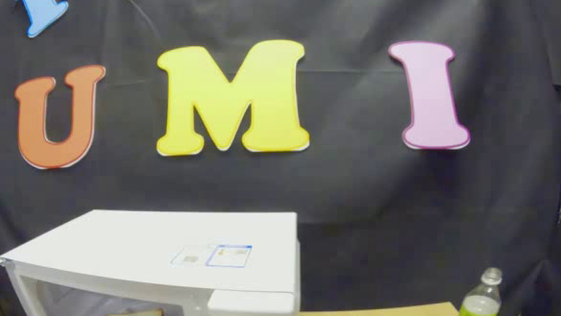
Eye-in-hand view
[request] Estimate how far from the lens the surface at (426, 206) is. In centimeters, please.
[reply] 68.6 cm
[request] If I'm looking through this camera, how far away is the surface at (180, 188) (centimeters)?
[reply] 70.4 cm
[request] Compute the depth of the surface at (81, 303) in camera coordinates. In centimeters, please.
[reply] 40.7 cm
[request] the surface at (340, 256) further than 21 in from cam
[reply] yes
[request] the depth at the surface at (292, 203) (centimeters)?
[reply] 70.9 cm
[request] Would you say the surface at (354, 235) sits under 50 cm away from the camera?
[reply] no
